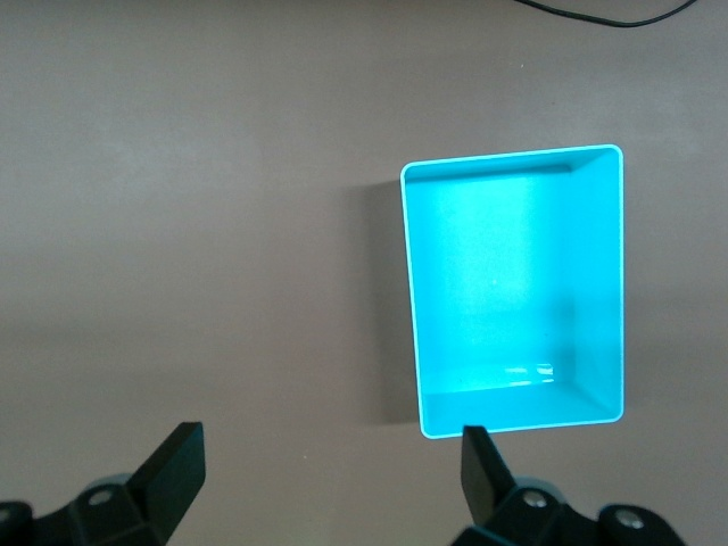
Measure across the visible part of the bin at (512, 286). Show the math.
Actual size ≈ 25.5 cm
Opposite edges: (410, 300), (624, 283)
Apparent size = sqrt((624 - 410)^2 + (300 - 283)^2) = 215 px
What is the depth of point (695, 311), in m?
0.603
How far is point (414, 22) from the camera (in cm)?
55.0
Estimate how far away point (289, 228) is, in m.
0.585
